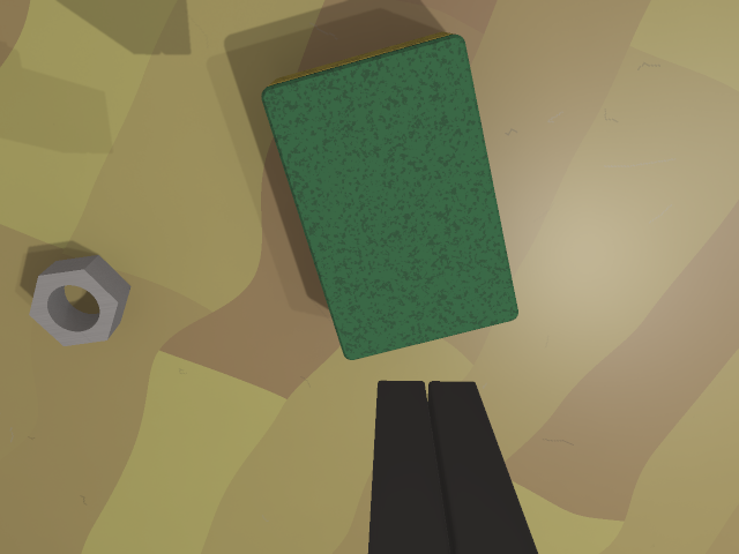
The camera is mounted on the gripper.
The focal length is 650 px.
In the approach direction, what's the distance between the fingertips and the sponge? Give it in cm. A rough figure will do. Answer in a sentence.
The axial distance from the jaws to the sponge is 12 centimeters.
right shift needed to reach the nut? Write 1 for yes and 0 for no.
0
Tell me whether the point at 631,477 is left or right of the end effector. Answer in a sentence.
Measured against the claw, the point at 631,477 lies right.
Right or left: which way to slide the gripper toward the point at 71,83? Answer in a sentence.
With respect to the fingers, the point at 71,83 is located on the left.
